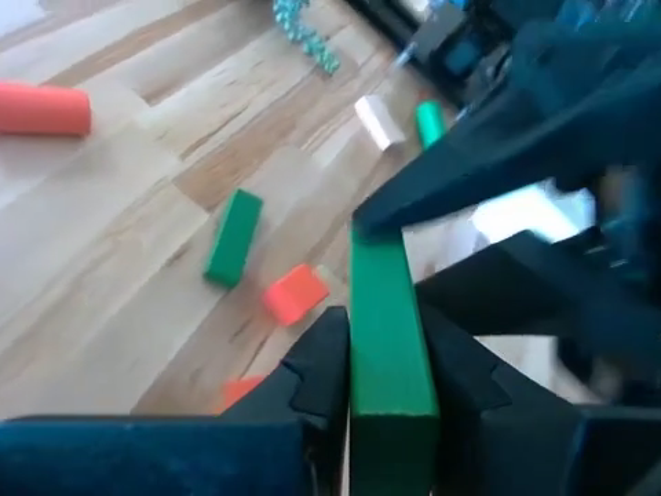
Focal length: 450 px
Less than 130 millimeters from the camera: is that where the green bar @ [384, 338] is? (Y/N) Y.
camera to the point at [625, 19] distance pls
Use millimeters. 103 millimeters, roughly.
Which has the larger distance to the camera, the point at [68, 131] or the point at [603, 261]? The point at [68, 131] lies farther out.
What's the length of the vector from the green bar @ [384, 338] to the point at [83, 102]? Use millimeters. About 295 millimeters, straight-line.
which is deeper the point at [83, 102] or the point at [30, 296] The point at [83, 102].
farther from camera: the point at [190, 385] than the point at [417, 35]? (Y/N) N.
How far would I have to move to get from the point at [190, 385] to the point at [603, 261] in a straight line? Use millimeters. I get 237 millimeters.
